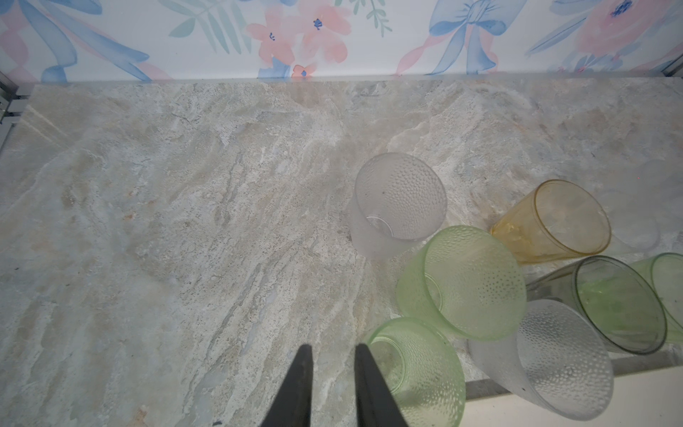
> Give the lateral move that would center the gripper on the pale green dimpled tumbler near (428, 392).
Right: 8 centimeters.
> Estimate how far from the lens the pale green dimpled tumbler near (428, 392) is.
Around 19 centimeters.
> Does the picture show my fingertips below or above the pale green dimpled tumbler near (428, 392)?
Above.
